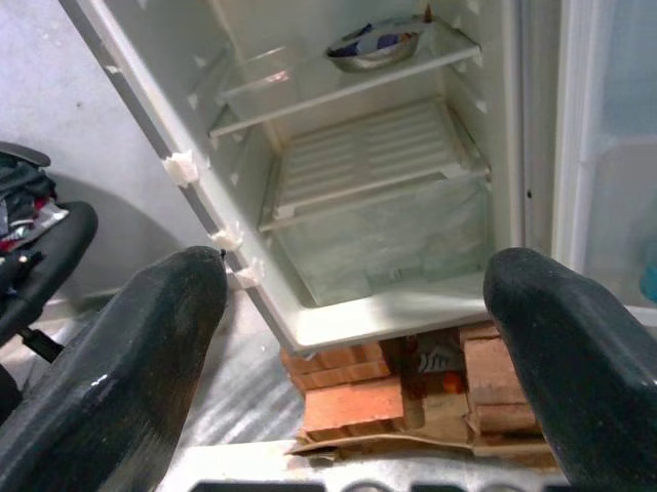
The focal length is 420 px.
Operator: Give the depth of the spot at (565, 208) relative to the camera. Roughly is fine. Tell me briefly.
Robot: Around 43 cm.
Operator: camera to the spot at (357, 365) distance pls
Roughly is fine. Tell me briefly.
Robot: Close to 85 cm.
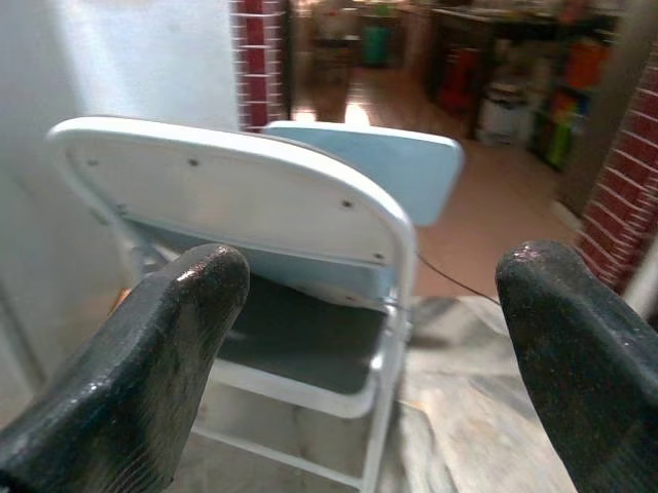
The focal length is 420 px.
Operator: Give the depth of the spot at (273, 422) relative to the camera. Roughly is fine. Tell me briefly.
Robot: Around 97 cm.
Operator: camera to the spot at (476, 399) distance pls
Roughly is fine. Tell me briefly.
Robot: Close to 109 cm.
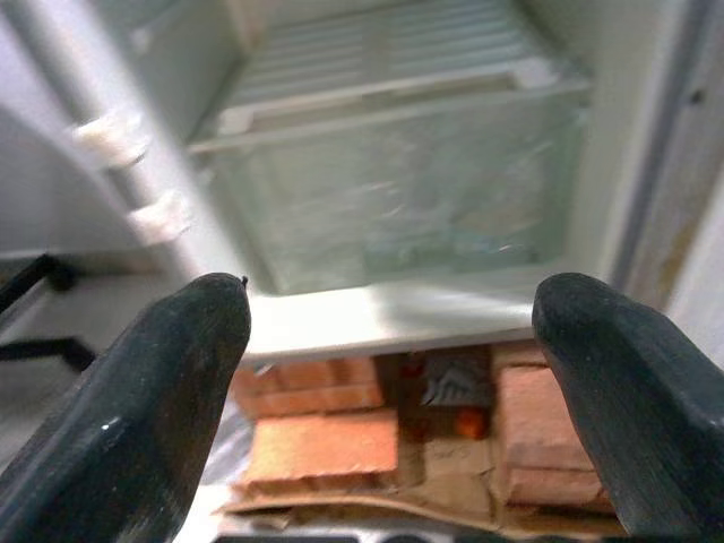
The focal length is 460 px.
Operator: Give the depth of the spot at (591, 268) relative to the camera. Roughly is fine. Tell me briefly.
Robot: Around 46 cm.
Operator: camera to the spot at (164, 166) distance pls
Roughly is fine. Tell me briefly.
Robot: Close to 40 cm.
